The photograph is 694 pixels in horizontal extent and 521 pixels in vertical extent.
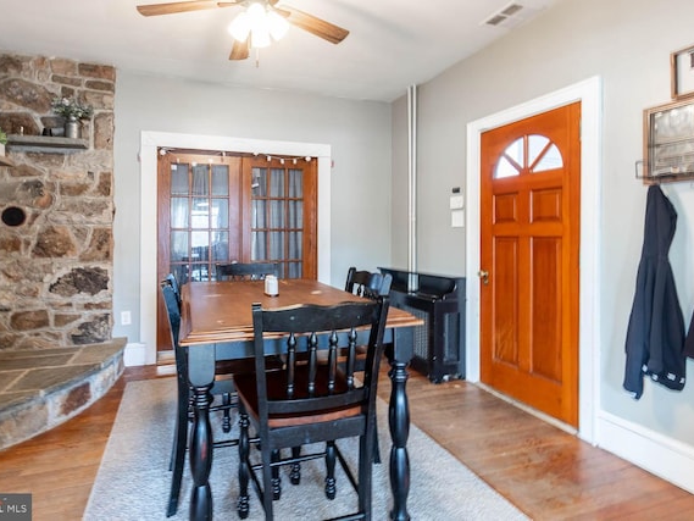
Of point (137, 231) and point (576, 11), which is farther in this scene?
point (137, 231)

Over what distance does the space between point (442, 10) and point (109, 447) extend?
3255 mm

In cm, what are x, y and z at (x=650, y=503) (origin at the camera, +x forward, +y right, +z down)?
(202, 133, 106)

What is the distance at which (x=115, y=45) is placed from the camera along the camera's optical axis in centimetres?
337

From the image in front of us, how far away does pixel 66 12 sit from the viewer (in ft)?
9.43

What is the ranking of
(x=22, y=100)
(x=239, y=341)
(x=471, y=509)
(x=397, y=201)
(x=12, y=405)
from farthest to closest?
(x=397, y=201), (x=22, y=100), (x=12, y=405), (x=471, y=509), (x=239, y=341)

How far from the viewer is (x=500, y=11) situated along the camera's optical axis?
287 centimetres

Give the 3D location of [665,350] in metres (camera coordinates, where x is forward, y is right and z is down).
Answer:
(2.15, 1.49, 0.42)

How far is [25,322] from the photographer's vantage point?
3.65m

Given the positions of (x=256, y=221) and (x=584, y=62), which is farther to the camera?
(x=256, y=221)

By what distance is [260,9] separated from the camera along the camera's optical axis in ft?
7.26

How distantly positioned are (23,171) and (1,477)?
248cm

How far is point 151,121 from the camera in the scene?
3973mm

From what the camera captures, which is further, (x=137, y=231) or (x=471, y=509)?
(x=137, y=231)

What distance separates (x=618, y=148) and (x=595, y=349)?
3.61 feet

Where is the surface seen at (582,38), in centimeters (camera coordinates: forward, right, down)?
(263, 135, -127)

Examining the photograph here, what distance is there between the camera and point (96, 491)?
2.04 metres

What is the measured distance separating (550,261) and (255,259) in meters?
2.67

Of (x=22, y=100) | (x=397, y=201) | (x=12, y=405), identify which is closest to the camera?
(x=12, y=405)

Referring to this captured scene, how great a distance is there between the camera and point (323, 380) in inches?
73.0

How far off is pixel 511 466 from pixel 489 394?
1.08 meters

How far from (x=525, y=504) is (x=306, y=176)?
3.44m

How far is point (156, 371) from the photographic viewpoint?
3.84 metres
